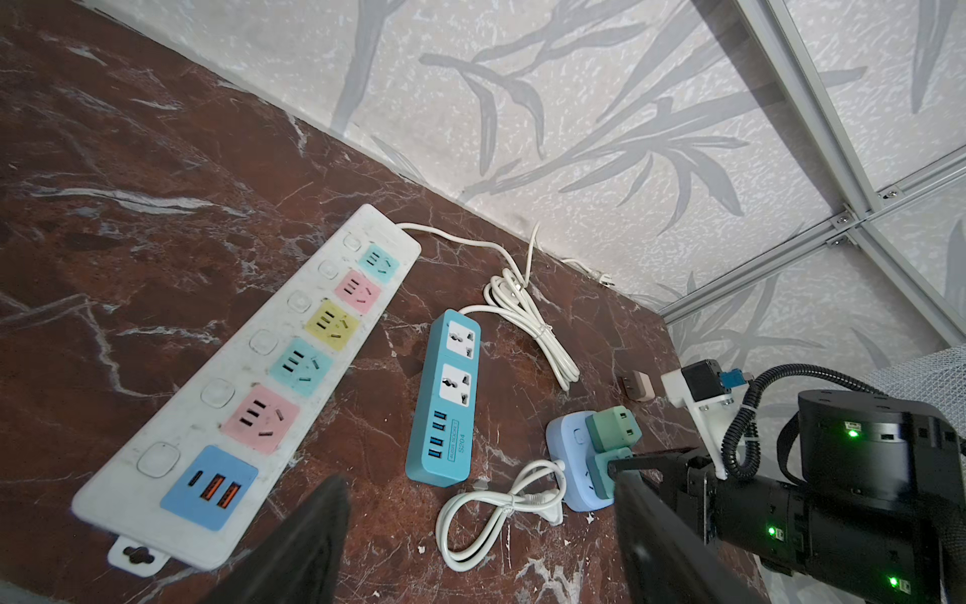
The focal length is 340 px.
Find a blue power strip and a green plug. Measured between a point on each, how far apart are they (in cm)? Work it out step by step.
Blue power strip: pixel (440, 441), depth ≈ 30.2 cm
Green plug: pixel (612, 424), depth ≈ 38.9 cm
Offset in the image plane ≈ 18.6 cm
Depth offset = 38.9 - 30.2 = 8.7 cm
Straight-line distance = √(offset in the image plane² + depth offset²) = √(18.6² + 8.7²) = 20.5 cm
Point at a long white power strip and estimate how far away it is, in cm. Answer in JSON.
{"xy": [182, 487], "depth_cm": 19.3}
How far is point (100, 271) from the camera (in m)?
0.240
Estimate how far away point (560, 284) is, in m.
0.607
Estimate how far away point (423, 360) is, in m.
0.365
